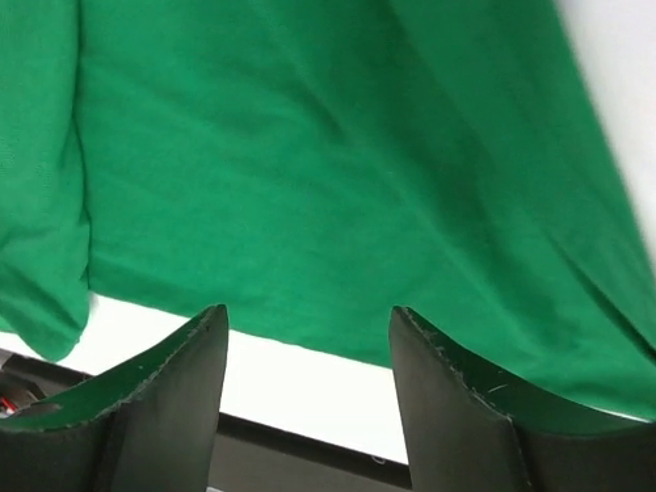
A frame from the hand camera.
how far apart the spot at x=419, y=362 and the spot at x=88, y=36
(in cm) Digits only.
17.1

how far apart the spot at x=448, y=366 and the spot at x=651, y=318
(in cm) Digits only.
12.6

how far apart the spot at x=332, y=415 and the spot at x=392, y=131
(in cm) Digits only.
19.2

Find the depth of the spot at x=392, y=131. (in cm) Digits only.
17.4

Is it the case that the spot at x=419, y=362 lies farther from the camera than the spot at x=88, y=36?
nope

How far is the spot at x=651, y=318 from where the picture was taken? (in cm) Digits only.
18.0

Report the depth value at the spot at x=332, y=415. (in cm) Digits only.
30.5

